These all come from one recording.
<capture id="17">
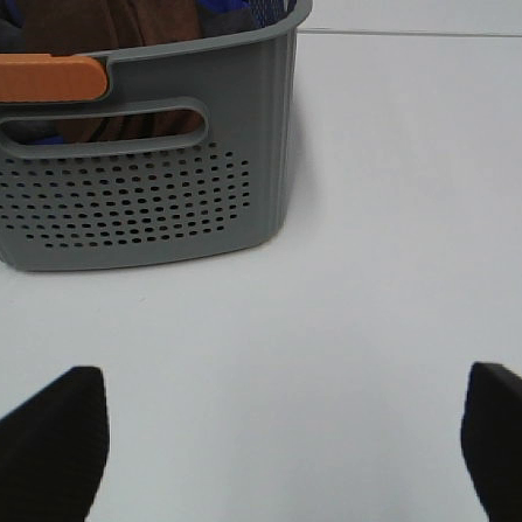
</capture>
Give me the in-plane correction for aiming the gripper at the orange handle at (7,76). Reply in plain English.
About 139 mm to the left and 52 mm up.
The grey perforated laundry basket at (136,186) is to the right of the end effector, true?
no
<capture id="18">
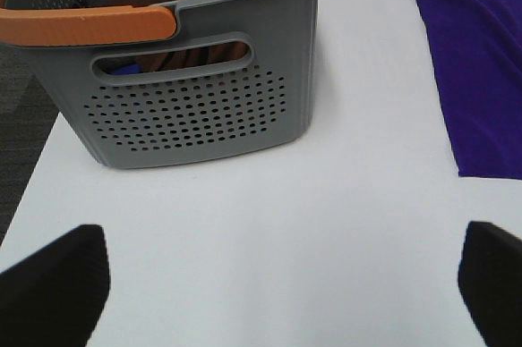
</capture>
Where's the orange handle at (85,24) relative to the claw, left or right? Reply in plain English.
Looks like left.
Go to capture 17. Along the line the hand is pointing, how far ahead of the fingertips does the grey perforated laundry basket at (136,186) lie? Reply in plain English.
Estimated 279 mm.
